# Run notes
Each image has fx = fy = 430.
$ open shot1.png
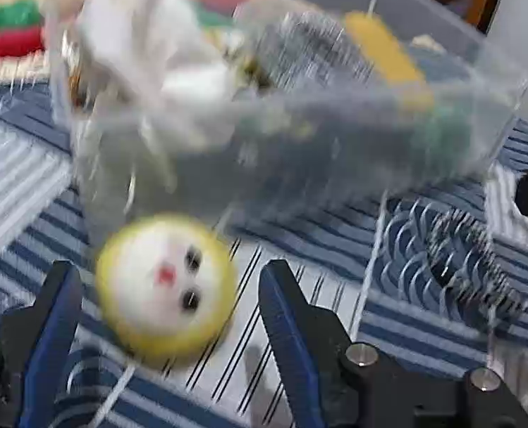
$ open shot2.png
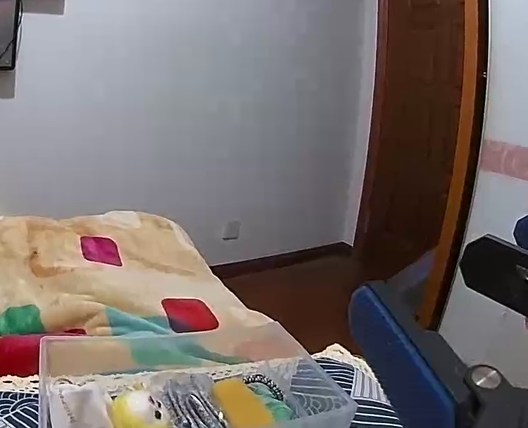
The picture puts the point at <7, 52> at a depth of 1196 millimeters.
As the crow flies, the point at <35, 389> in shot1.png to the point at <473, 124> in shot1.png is 231 millimeters.
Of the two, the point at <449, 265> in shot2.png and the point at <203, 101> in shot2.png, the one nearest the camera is the point at <449, 265> in shot2.png.
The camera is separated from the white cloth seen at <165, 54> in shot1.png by 157 millimeters.
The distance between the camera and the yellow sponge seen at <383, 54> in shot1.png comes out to 222 millimeters.
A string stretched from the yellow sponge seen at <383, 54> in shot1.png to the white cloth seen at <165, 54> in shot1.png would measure 126 millimeters.
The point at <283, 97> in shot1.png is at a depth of 144 millimeters.
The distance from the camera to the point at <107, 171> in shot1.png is 136 millimeters.
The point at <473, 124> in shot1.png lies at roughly 216 millimeters from the camera.
